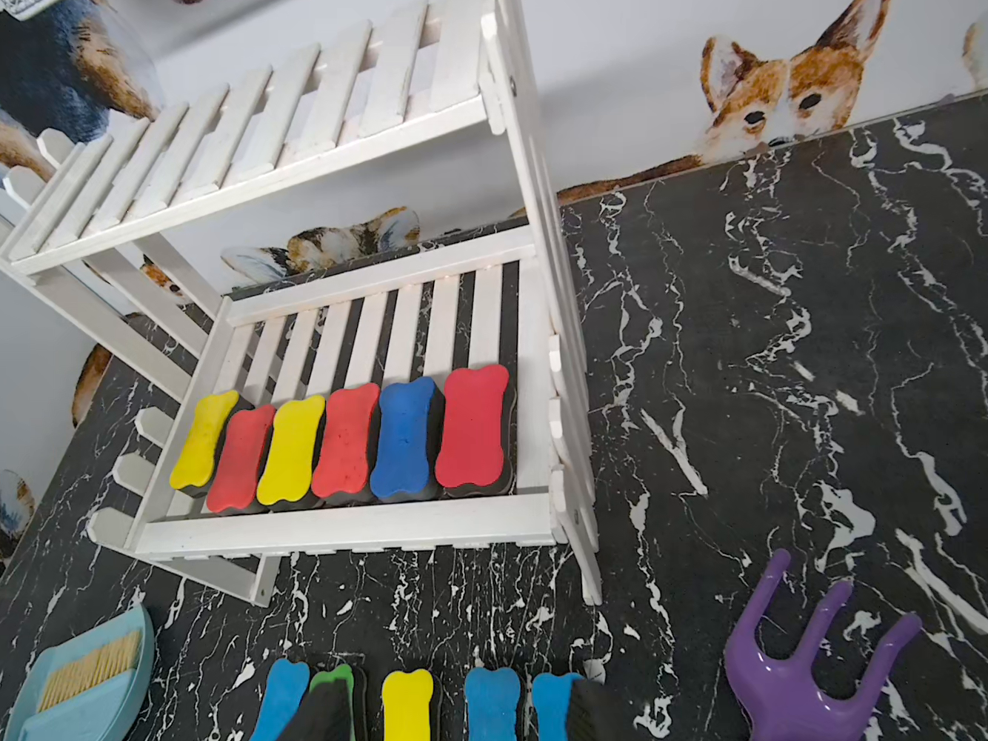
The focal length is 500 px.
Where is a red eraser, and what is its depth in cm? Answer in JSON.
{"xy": [246, 442], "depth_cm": 32.8}
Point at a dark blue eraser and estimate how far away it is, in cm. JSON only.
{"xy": [409, 439], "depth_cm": 28.1}
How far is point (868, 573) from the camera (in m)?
0.30
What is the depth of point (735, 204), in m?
0.47
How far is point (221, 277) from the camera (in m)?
0.75
